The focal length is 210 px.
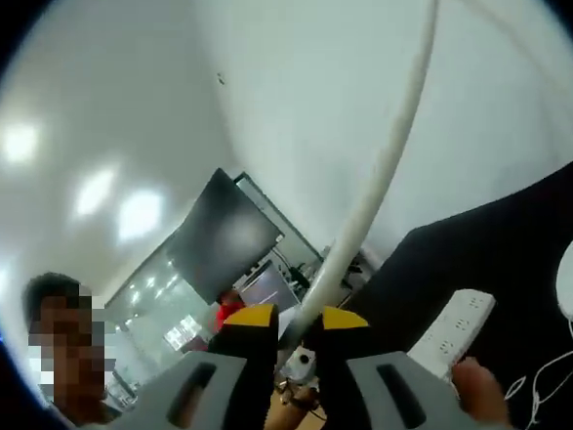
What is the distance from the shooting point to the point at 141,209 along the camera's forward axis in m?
1.855

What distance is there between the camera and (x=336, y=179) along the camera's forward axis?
1053 mm

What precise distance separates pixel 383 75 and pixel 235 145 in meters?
1.911

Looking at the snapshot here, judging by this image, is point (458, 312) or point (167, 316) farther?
point (167, 316)

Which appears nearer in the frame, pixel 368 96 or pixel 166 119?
pixel 368 96

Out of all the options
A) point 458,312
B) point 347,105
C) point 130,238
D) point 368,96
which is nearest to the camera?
point 458,312

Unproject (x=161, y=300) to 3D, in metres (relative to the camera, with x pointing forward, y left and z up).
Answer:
(2.863, 2.161, -1.466)

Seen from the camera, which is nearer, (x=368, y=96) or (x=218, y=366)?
(x=218, y=366)

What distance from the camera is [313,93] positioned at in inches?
27.60

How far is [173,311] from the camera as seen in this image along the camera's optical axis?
9.244 feet

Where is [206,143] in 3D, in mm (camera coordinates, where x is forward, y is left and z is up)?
(1846, 795, 703)

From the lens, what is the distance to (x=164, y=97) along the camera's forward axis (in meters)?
1.161

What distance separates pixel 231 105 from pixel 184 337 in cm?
350.0

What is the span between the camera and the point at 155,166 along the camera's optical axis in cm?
161.9

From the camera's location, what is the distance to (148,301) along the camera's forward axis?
2879 millimetres

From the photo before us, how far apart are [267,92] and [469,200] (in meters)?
1.010

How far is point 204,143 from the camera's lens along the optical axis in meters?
1.824

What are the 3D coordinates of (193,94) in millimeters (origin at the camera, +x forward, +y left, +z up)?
(1322, 750, 953)

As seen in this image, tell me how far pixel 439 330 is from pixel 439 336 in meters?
0.020

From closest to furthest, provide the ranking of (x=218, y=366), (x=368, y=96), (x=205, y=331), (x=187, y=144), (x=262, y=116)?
(x=218, y=366)
(x=368, y=96)
(x=262, y=116)
(x=187, y=144)
(x=205, y=331)

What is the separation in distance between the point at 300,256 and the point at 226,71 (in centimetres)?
240.4

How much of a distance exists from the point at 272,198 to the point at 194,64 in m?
1.875

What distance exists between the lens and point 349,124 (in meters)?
0.681
